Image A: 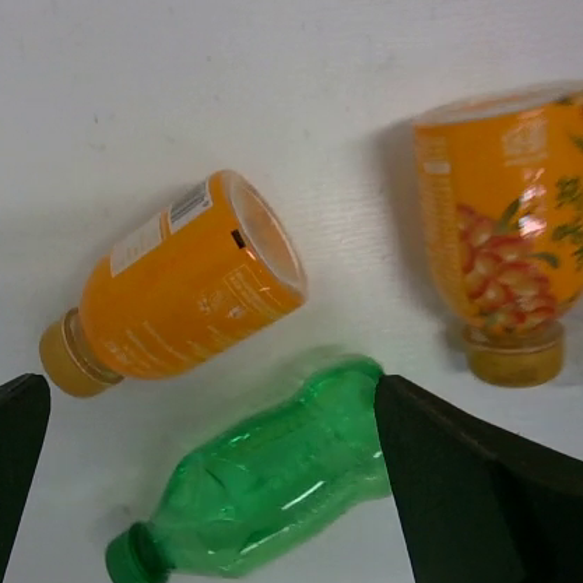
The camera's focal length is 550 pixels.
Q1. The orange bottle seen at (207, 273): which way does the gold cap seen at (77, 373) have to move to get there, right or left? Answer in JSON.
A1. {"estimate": "right"}

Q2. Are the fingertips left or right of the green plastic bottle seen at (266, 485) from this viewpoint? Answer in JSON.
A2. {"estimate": "left"}

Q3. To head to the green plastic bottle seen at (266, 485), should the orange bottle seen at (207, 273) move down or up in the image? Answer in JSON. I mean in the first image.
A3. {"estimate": "down"}

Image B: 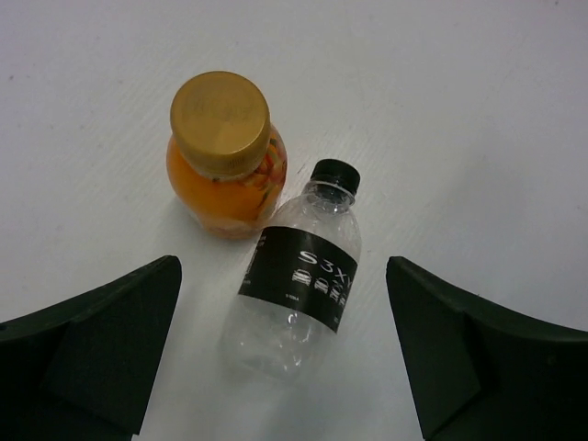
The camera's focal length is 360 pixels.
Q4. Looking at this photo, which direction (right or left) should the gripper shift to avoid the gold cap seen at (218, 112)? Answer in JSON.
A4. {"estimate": "right"}

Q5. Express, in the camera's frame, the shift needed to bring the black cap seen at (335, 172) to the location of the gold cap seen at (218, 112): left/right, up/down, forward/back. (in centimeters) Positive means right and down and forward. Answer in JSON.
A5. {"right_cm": -5.4, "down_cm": -1.0, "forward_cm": -8.8}

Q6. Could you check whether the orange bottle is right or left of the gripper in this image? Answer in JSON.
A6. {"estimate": "left"}

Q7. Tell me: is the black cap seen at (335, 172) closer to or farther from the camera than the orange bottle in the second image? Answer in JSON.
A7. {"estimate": "farther"}

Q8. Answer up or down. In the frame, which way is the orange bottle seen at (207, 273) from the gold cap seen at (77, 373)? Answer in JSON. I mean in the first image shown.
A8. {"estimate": "up"}

